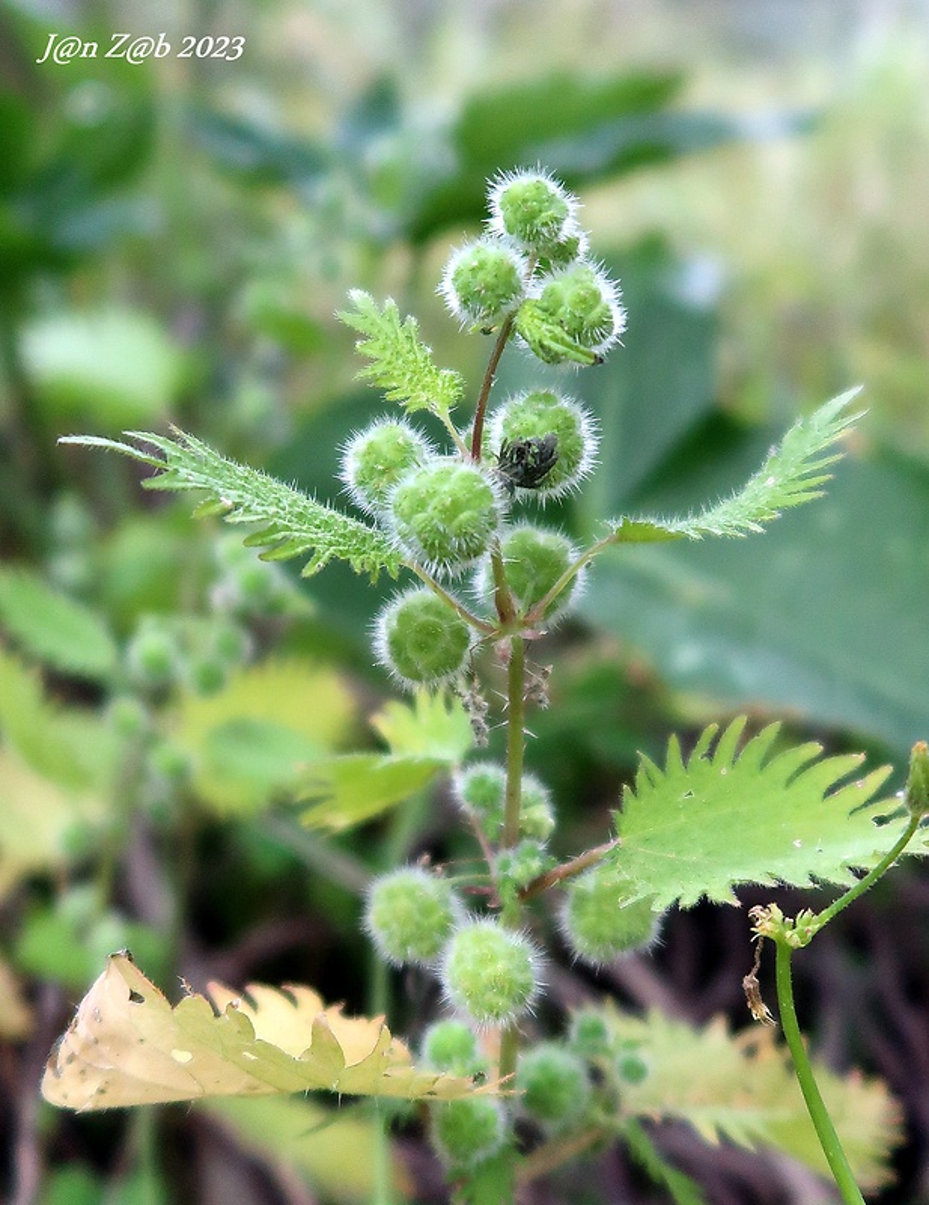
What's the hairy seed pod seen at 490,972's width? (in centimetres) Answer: 1.0 centimeters
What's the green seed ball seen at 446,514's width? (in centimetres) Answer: 1.0 centimeters
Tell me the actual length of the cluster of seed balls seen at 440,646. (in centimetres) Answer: 9.4 centimeters
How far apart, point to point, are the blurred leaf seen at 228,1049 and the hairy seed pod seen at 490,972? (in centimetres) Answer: 2.6 centimeters
